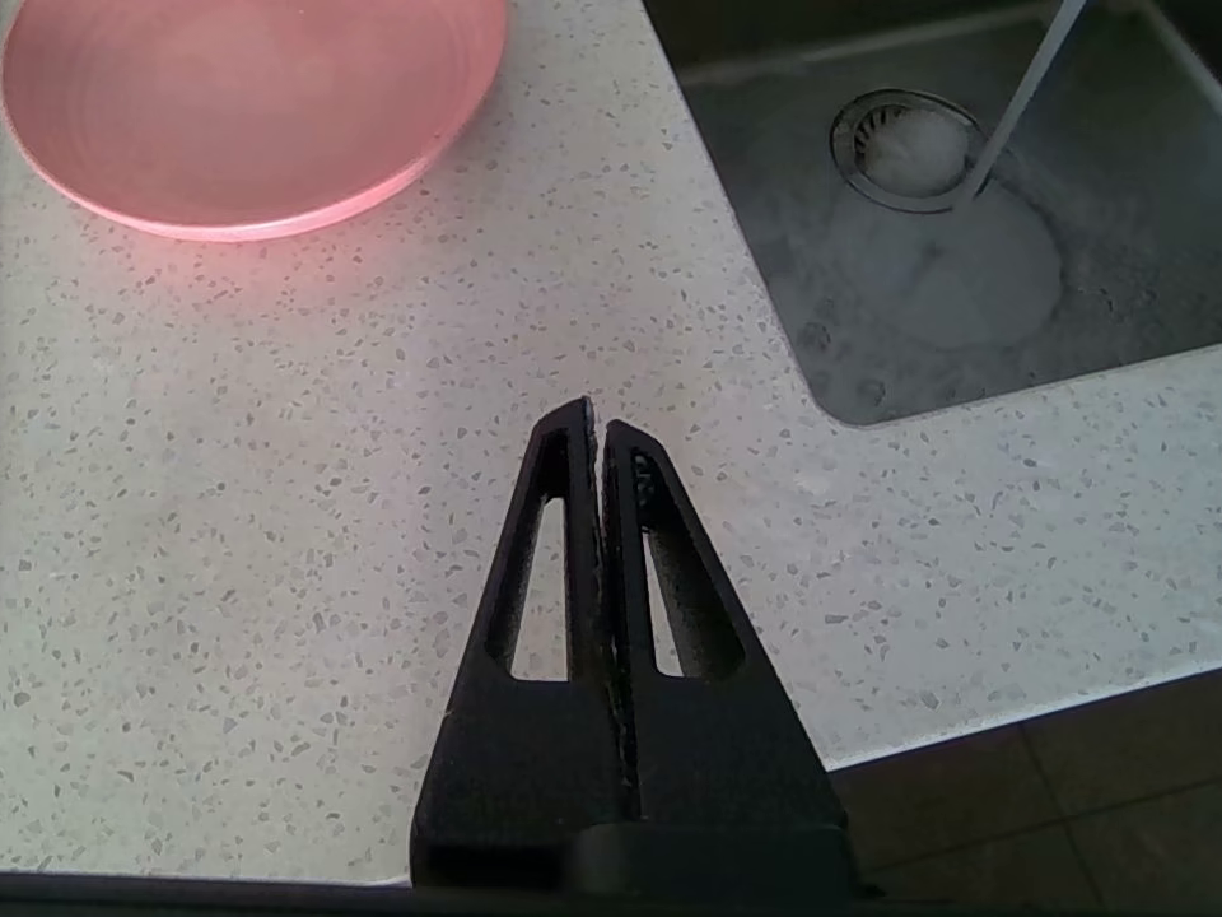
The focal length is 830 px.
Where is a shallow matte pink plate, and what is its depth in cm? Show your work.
Location: (228, 119)
Opposite edges: (8, 120), (467, 120)
Size in pixels = 467 - 8 = 459 px
Actual size: about 17.4 cm
Depth = focal length * actual size / size in pixels = 830 * 17.4 / 459 = 31.5 cm
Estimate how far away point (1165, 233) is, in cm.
56.3
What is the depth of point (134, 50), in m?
0.357
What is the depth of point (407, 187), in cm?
32.3
